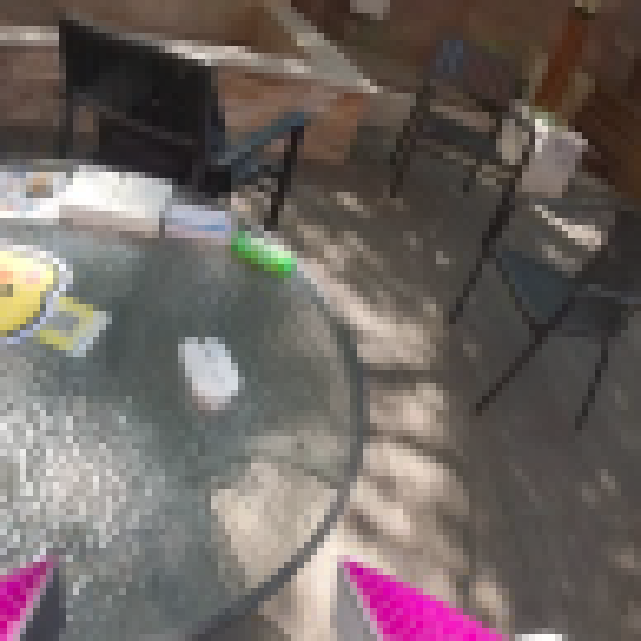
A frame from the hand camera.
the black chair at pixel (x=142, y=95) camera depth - 49 inches
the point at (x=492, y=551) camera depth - 60 inches
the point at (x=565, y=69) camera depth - 153 inches
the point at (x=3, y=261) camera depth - 27 inches
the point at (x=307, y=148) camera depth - 115 inches
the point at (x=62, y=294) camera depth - 26 inches
